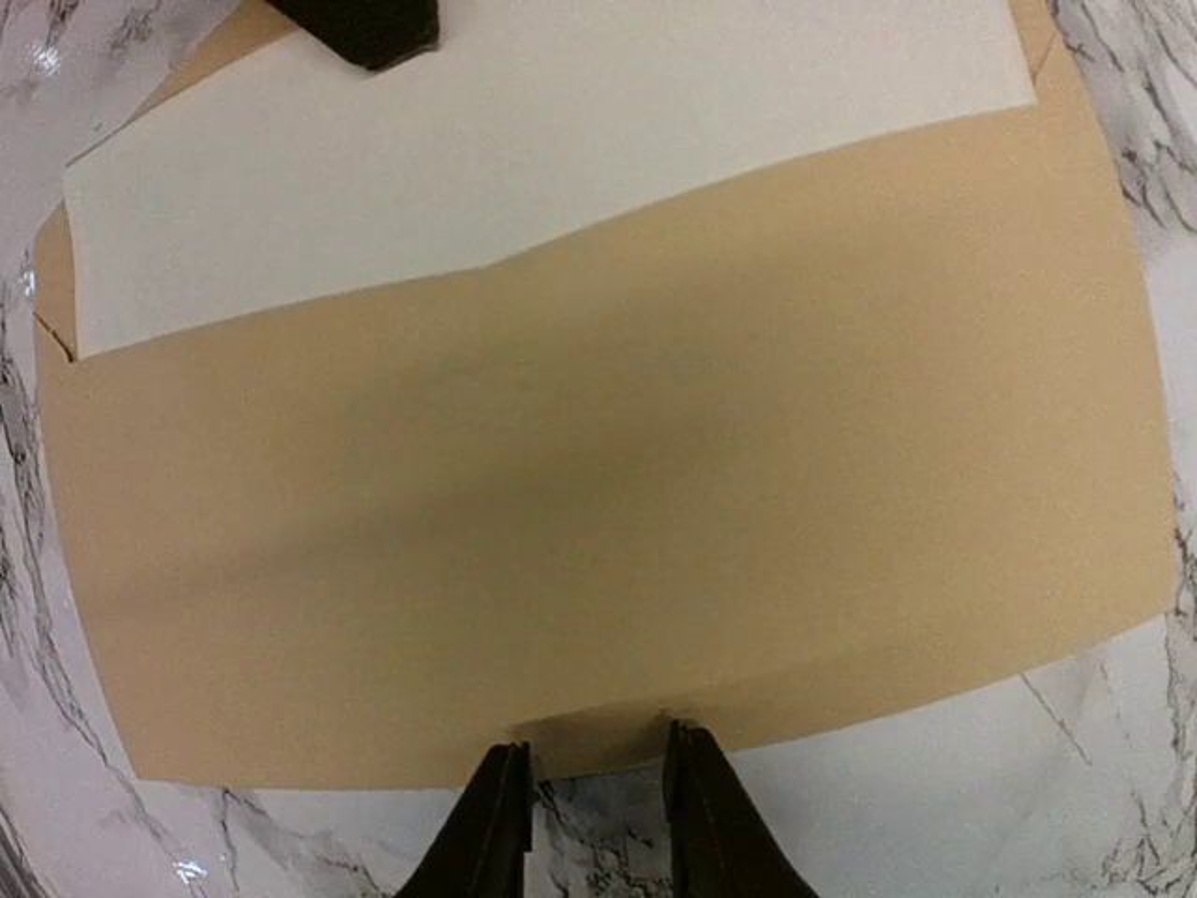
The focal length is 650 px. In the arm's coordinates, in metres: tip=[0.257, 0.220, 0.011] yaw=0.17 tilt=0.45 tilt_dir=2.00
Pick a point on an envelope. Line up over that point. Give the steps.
Envelope: pixel (788, 453)
Where the gripper would land: (592, 762)
Error right in the picture: about 0.029 m
Error up in the picture: about 0.050 m
Picture right, in the arm's axes = (cos(yaw), sin(yaw)) = (cos(0.17), sin(0.17)) = (0.986, 0.169)
Picture up, in the arm's axes = (-sin(yaw), cos(yaw)) = (-0.169, 0.986)
Move = error right * picture right + error up * picture up = 0.029 * (0.986, 0.169) + 0.050 * (-0.169, 0.986) = (0.020, 0.054) m
New position = tip + move = (0.257, 0.220) + (0.020, 0.054) = (0.277, 0.274) m
Length of the move = sqrt(0.020^2 + 0.054^2) = 0.058 m
Lined up already (within 0.02 m)? 0.058 >= 0.02, so no
